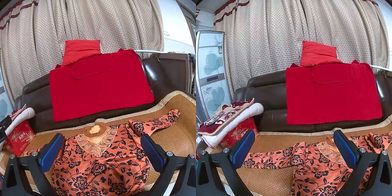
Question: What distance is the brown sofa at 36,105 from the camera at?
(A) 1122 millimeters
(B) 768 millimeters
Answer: B

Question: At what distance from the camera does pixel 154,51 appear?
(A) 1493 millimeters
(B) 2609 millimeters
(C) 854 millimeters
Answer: C

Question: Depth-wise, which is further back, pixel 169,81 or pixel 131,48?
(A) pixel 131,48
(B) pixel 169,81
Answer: A

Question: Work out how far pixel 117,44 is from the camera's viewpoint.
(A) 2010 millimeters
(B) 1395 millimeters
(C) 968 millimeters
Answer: C

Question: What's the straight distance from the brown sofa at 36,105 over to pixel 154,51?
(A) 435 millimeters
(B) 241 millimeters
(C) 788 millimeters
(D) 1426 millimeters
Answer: D

